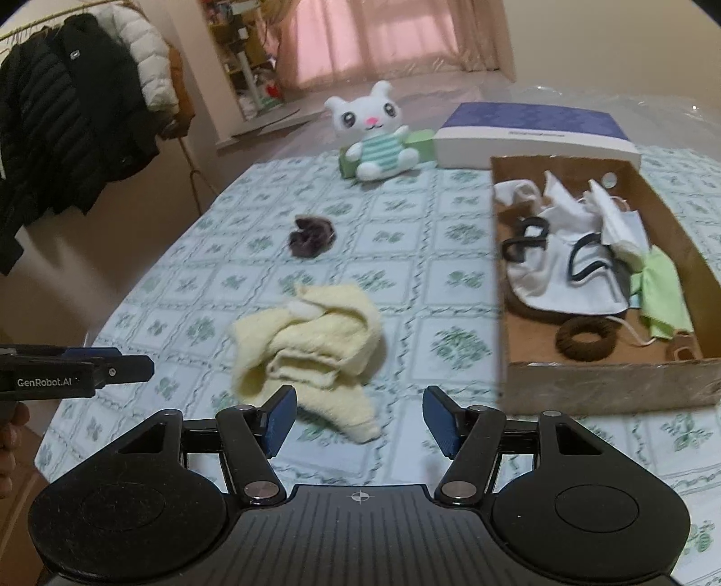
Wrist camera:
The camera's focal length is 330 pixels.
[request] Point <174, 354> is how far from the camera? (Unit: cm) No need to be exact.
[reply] 37 centimetres
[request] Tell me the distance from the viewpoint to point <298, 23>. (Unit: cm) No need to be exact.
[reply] 154 centimetres
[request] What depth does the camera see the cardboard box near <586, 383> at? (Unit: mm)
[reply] 179 millimetres
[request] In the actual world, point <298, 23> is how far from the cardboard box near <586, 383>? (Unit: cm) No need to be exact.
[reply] 237 centimetres
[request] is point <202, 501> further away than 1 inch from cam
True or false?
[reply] true
